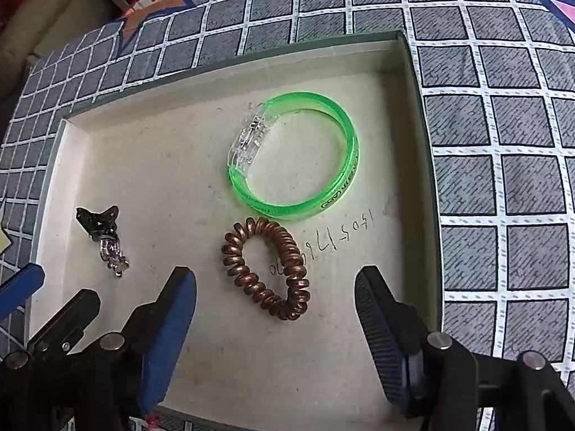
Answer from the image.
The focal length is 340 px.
In the real world, how wide is the brown coil (centimetres)?
Answer: 3.9 centimetres
What is the distance between the camera and the brown coil (centimetres)?
Answer: 16.4 centimetres
